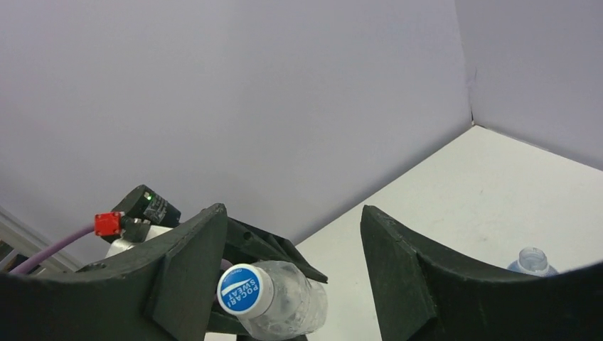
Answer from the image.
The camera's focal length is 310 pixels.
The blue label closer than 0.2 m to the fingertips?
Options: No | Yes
Yes
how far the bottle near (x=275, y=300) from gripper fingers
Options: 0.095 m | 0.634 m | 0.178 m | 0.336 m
0.095 m
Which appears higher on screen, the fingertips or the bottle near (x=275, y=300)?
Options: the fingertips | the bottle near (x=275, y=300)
the fingertips
